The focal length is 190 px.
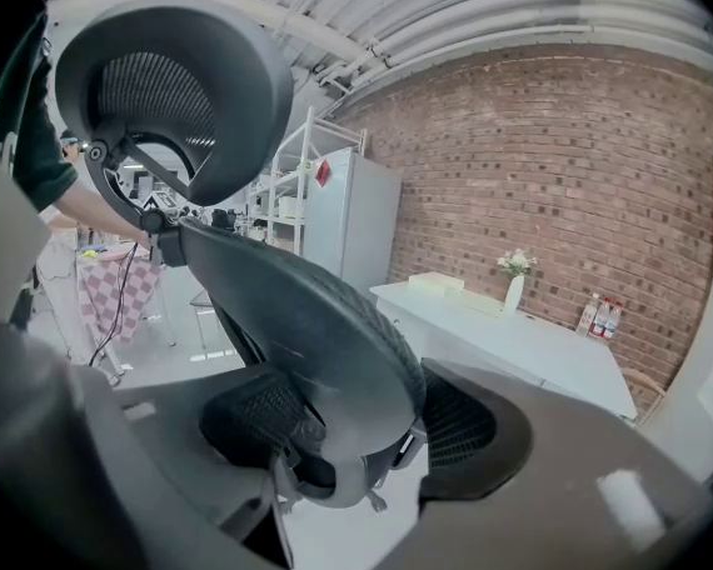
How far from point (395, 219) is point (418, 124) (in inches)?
33.60

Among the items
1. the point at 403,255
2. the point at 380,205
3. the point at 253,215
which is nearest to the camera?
the point at 380,205

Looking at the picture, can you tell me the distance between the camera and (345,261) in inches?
50.73

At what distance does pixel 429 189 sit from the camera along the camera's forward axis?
1.268 metres

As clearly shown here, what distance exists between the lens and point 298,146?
183.2 cm

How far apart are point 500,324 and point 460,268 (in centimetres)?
53.5

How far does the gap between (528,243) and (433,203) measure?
710 millimetres

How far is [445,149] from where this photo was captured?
3.597 feet

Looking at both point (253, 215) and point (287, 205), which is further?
point (253, 215)

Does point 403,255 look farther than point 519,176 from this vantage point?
Yes

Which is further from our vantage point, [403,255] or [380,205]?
[403,255]

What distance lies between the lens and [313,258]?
1496mm

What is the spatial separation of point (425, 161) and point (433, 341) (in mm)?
1306

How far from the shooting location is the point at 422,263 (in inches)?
56.18

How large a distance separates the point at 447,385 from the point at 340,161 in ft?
4.278

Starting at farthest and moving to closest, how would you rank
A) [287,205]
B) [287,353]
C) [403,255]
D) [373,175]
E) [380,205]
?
[287,205], [403,255], [380,205], [373,175], [287,353]

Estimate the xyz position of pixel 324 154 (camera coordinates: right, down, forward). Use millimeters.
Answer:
(-403, -1592, 1990)

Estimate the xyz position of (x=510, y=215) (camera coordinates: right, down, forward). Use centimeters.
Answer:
(92.0, -39.8, 88.3)

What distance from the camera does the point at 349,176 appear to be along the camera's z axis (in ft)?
3.479

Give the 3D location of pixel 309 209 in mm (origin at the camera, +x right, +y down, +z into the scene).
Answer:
(-382, -606, 1429)

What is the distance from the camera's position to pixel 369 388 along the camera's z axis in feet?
0.221

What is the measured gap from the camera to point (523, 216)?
82.8 centimetres

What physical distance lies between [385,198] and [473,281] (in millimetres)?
873
